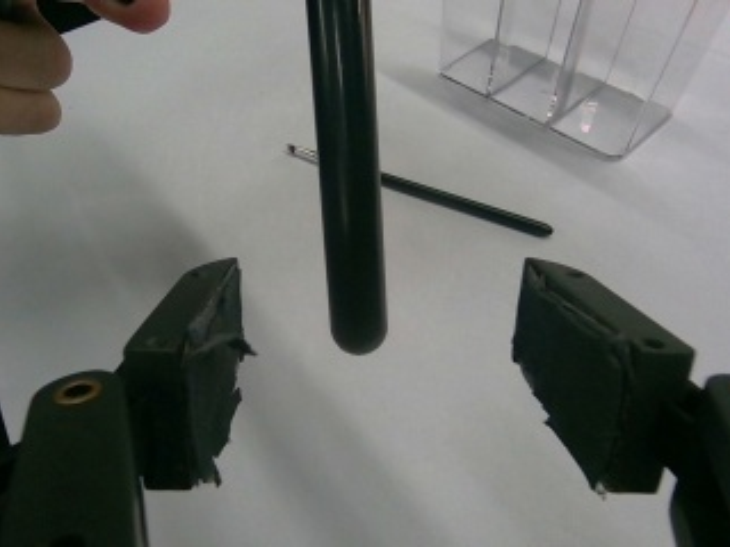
The spot at pixel (x=560, y=76) from the spot at pixel (x=630, y=128), distance, in centimetres? Roughly is fine. Answer in JSON. Answer: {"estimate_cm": 4}
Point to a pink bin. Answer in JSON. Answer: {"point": null}
Can the camera see the organiser right now? Answer in JSON. Answer: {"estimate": true}
Locate a thin black brush and estimate the distance from the camera (centimetres). Answer in JSON. Answer: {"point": [445, 199], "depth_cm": 25}
